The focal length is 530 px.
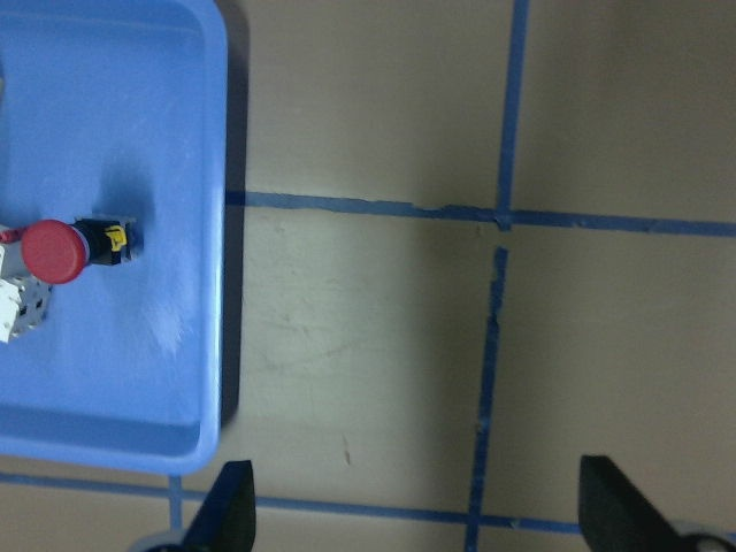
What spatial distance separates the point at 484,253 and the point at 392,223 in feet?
0.23

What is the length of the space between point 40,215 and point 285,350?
201 mm

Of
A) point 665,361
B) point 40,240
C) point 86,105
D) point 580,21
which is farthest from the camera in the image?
point 665,361

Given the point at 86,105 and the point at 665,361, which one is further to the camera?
the point at 665,361

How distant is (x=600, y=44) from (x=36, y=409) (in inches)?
19.21

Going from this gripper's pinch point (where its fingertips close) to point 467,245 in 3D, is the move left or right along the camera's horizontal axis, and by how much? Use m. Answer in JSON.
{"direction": "right", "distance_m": 0.056}

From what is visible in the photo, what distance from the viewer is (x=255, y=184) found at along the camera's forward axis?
0.37 metres

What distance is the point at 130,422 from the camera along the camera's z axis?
414 millimetres

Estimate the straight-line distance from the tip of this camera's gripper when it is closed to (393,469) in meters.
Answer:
0.28

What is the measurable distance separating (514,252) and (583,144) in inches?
3.34

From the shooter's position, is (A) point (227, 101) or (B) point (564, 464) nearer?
(A) point (227, 101)

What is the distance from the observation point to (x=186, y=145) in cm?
36.6

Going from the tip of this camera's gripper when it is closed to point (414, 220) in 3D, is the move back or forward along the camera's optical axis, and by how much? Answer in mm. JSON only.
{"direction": "forward", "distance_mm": 214}

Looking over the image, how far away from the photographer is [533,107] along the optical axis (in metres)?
0.35

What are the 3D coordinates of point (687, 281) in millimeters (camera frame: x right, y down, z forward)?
(223, 2, 376)

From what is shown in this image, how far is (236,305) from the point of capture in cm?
39.4

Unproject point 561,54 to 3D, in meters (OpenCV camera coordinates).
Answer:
(0.123, -0.145, 0.345)

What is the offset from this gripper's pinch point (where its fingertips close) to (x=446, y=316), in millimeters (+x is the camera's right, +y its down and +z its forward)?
(43, -29, 229)

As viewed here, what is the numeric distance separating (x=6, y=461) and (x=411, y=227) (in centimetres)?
38.0

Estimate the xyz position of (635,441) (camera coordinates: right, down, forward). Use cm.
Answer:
(20.1, 12.4, 40.6)

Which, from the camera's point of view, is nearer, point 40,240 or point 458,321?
point 40,240

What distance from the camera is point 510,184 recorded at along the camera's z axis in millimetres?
366

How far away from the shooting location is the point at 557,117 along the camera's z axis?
354 millimetres

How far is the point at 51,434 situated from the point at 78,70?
26.6 centimetres

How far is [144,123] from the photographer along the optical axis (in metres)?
0.36

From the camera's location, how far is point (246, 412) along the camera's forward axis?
1.358 feet

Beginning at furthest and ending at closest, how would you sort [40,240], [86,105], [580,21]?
[86,105] → [580,21] → [40,240]
